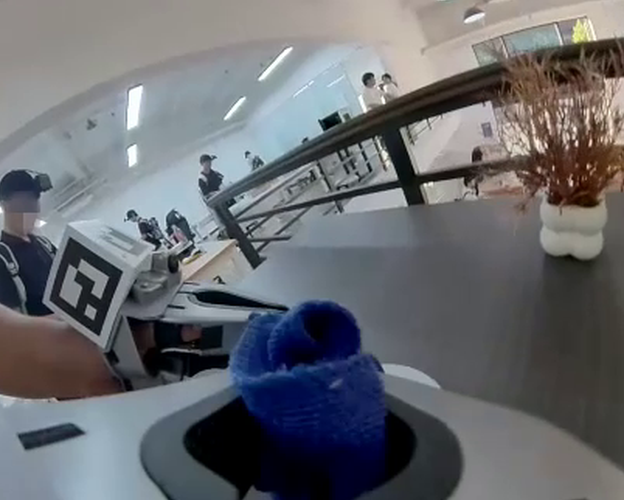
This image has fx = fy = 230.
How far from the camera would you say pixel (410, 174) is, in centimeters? about 65.2 centimeters
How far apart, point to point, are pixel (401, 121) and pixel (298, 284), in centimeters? about 51.1 centimeters
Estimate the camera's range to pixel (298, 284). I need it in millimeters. about 548 millimeters
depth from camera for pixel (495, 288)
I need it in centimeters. about 27.8 centimeters
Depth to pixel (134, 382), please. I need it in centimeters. about 13.7 centimeters
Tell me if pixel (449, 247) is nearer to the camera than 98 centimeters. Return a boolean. true
